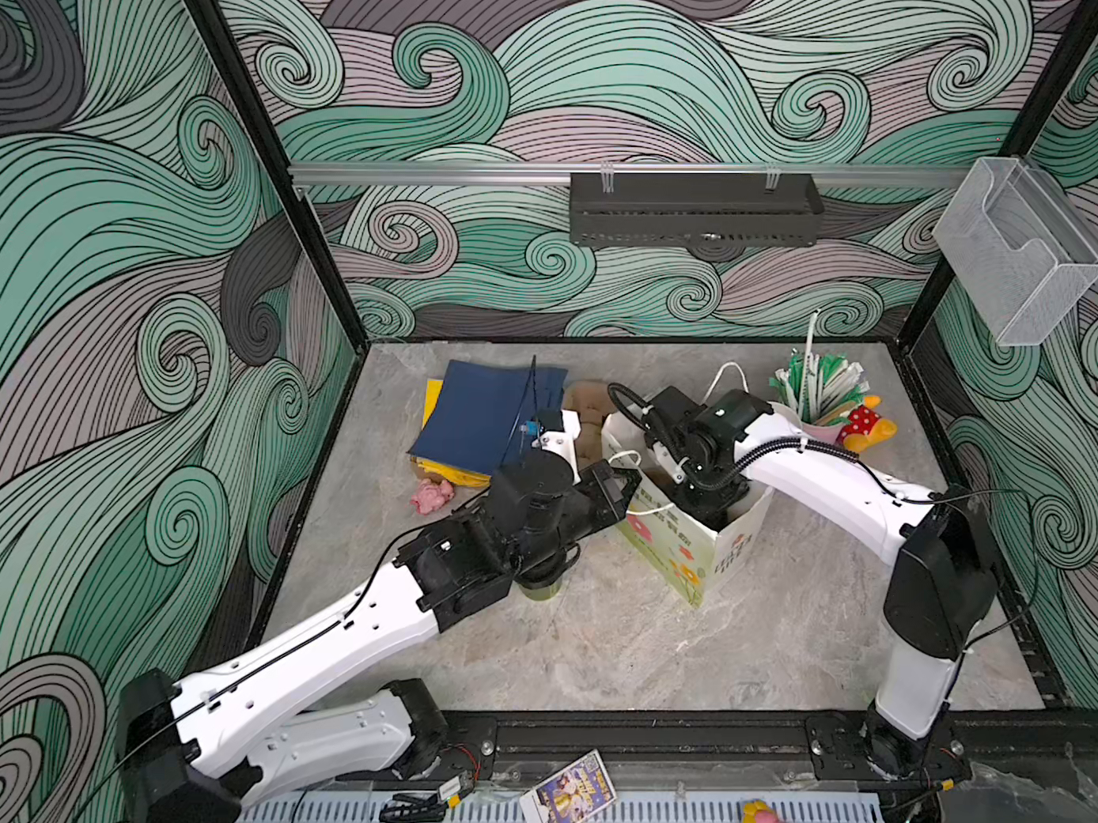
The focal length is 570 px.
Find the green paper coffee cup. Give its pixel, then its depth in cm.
(551, 590), 84.6 cm
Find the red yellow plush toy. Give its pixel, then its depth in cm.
(865, 428), 102.2 cm
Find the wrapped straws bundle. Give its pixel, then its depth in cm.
(819, 386), 93.7 cm
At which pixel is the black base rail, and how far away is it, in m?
(1005, 745), 0.766 m
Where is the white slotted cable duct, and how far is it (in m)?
(291, 813), 0.698 m
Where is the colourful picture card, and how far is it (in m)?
(580, 790), 0.704 m
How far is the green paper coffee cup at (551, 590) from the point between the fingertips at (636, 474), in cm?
27.0
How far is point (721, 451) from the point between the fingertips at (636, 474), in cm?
13.2
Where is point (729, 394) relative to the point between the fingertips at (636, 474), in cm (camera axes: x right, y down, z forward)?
10.0, -9.8, -6.2
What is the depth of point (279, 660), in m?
0.432
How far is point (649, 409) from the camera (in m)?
0.685
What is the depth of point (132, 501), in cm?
68.8
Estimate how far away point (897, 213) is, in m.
1.048
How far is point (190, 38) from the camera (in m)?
0.778
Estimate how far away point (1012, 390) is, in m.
0.960
